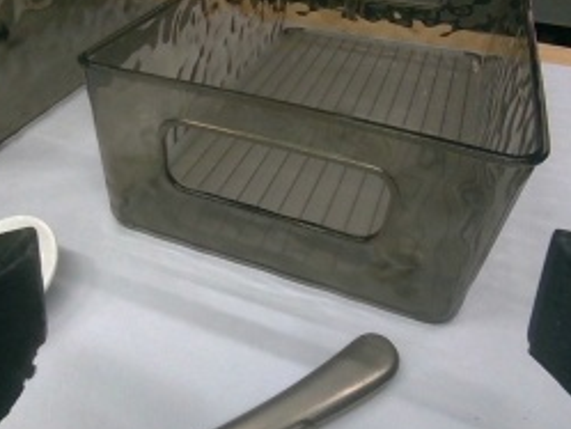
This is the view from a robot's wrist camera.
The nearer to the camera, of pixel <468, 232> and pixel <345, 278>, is pixel <468, 232>.
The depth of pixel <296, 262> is 19 cm.
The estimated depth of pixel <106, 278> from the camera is 20 cm.
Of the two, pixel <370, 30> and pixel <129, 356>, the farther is pixel <370, 30>.
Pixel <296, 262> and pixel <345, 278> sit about 2 cm from each other.
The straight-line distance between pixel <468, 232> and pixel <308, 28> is 29 cm.
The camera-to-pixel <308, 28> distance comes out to 40 cm.
